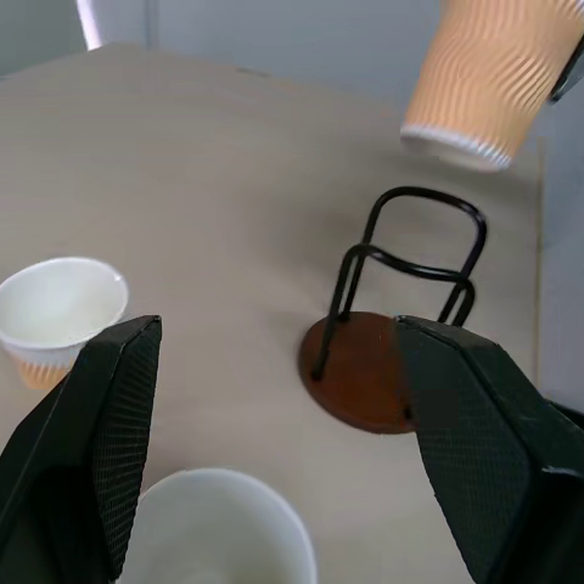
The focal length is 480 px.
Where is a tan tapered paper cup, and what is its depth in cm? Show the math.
Pixel: (499, 54)
Edge pixels: (430, 48), (551, 90)
Apparent span = sqrt((551 - 430)**2 + (90 - 48)**2) = 128 px
Real span ~ 6.0 cm
Depth = focal length * real span / apparent span = 480 * 6.0 / 128 = 22.5 cm
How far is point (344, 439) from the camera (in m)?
0.29
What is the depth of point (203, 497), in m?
0.19
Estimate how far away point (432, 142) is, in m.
0.24
